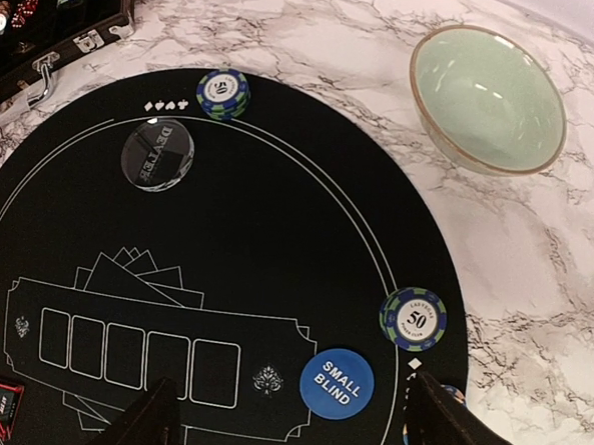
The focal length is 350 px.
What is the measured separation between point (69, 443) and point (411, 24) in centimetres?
48.2

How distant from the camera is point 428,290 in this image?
20.6 cm

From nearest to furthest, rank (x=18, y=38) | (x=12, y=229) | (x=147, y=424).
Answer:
1. (x=147, y=424)
2. (x=12, y=229)
3. (x=18, y=38)

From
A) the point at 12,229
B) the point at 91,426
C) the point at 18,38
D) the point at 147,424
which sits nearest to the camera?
the point at 147,424

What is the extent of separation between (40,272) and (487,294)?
35.6 cm

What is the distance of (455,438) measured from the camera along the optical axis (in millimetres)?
62

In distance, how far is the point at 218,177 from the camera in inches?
9.76

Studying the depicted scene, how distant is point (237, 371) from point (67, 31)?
370mm

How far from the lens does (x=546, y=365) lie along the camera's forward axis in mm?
205

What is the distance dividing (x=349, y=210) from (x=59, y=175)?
251 mm

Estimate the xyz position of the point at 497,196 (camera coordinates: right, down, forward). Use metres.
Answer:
(0.156, -0.020, 0.238)

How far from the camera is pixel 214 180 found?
24.7 cm

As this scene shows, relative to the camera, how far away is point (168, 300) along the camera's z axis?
22.8 cm

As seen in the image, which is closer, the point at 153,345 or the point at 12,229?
the point at 153,345

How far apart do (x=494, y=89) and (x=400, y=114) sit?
7.9 centimetres

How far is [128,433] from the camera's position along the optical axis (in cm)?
6.1

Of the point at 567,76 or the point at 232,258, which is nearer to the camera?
the point at 232,258

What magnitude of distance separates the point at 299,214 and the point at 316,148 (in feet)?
0.17

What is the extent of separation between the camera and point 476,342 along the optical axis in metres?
0.21

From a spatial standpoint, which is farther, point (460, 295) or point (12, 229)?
point (12, 229)

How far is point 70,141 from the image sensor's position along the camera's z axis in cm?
26.5

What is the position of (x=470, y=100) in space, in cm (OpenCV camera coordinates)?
(13.1, -9.2, 22.8)

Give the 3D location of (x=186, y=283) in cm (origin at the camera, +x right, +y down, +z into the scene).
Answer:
(-7.7, 4.3, 23.0)
